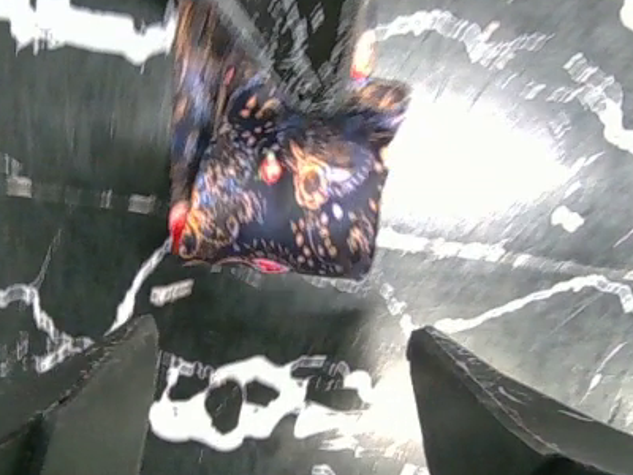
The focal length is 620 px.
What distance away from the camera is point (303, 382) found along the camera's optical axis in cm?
17.3

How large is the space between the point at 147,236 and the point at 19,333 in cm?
4.3

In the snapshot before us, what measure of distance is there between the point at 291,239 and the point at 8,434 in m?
0.081

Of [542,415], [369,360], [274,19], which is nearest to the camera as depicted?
[542,415]

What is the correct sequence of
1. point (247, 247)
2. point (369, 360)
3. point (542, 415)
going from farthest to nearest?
point (369, 360)
point (247, 247)
point (542, 415)

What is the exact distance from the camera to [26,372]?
160mm

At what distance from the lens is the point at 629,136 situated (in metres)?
0.181

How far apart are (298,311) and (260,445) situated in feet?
0.132

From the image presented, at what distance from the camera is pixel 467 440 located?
106 mm

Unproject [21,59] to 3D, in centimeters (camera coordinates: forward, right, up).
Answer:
(15.3, -7.4, 4.5)

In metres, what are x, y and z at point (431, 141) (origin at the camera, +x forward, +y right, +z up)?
(0.172, 0.031, 0.026)

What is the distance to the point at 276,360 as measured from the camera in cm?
17.1

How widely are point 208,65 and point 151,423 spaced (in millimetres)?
98

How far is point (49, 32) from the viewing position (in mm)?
154

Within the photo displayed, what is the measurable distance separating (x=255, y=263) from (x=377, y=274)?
36 millimetres

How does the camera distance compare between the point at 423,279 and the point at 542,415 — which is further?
the point at 423,279

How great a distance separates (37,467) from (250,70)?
10.9 cm

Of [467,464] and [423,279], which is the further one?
[423,279]

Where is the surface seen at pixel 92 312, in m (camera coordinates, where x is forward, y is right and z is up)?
(0.162, -0.060, -0.020)

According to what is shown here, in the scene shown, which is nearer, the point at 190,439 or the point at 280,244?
the point at 280,244

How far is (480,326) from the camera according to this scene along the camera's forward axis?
179mm

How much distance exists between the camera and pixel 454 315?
0.178 meters

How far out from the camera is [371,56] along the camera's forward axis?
0.167 m
